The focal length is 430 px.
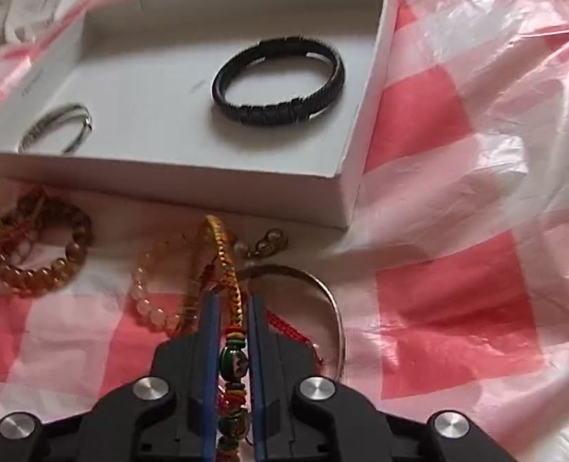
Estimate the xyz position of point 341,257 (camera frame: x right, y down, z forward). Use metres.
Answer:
(0.023, 0.011, 0.174)

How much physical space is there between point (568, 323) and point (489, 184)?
0.066 meters

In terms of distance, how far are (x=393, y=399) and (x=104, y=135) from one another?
0.241 metres

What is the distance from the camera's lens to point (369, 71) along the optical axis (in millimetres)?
187

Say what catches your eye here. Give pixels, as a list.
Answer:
- yellow-and-red braided bracelet [221, 265]

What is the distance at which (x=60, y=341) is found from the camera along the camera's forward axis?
17.7 centimetres

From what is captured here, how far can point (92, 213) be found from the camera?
0.740ft

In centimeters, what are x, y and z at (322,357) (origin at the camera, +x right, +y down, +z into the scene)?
(1.5, 4.6, 15.2)

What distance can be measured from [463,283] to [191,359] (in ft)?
0.329

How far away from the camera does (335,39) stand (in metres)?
0.255

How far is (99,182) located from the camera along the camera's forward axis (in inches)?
8.78

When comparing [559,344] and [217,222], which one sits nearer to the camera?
[559,344]

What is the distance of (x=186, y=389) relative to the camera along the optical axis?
8.3 cm

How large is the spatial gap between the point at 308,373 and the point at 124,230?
0.500ft

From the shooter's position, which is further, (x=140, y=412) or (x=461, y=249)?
(x=461, y=249)

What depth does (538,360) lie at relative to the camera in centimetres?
11.5

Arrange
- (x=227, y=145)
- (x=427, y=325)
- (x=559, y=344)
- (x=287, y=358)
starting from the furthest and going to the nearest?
(x=227, y=145)
(x=427, y=325)
(x=559, y=344)
(x=287, y=358)

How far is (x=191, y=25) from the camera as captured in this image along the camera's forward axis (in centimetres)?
31.9
